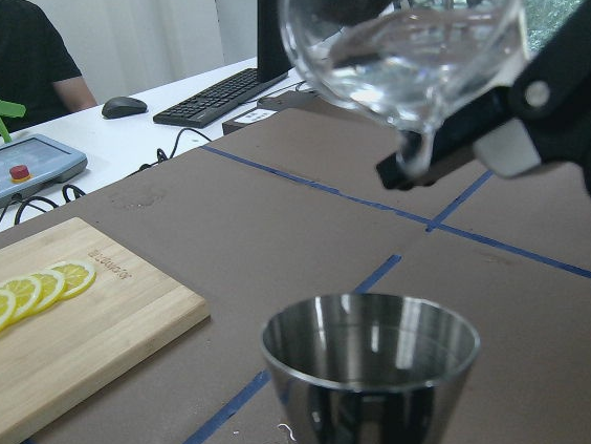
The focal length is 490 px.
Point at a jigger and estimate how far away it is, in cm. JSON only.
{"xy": [395, 402], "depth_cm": 18.1}
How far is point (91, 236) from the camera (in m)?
0.509
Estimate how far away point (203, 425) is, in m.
0.328
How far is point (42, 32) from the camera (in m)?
1.309
